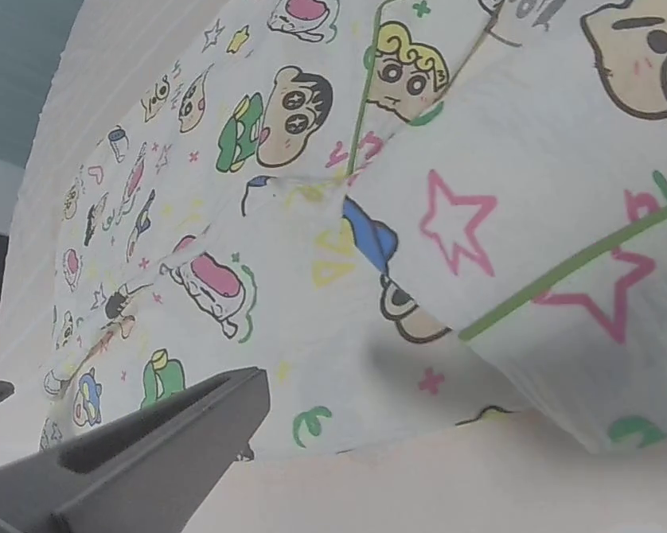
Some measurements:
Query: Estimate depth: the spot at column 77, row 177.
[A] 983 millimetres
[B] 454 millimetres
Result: [B] 454 millimetres
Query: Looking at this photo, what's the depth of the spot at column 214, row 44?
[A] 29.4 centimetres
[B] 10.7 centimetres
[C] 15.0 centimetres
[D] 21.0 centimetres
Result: [A] 29.4 centimetres
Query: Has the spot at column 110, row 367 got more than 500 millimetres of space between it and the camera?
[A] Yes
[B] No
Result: [B] No
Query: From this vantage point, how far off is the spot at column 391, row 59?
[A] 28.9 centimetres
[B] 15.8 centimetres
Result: [B] 15.8 centimetres
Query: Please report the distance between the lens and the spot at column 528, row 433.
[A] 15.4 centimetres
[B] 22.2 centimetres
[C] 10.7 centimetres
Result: [C] 10.7 centimetres
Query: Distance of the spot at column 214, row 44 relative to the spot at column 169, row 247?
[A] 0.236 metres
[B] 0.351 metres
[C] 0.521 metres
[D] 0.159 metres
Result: [D] 0.159 metres
